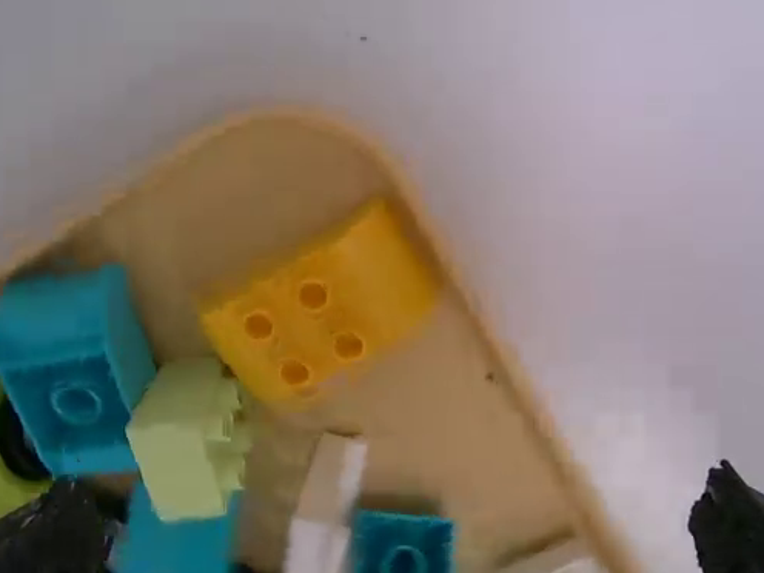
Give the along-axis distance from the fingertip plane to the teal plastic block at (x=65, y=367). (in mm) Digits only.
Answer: 64
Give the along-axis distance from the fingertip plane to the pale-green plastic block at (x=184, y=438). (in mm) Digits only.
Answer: 55
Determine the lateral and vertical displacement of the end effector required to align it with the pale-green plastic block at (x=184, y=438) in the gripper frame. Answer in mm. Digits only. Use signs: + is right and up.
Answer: (-53, -30)
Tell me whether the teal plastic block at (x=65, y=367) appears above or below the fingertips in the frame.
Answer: above
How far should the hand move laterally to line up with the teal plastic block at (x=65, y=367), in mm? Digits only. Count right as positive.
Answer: -86
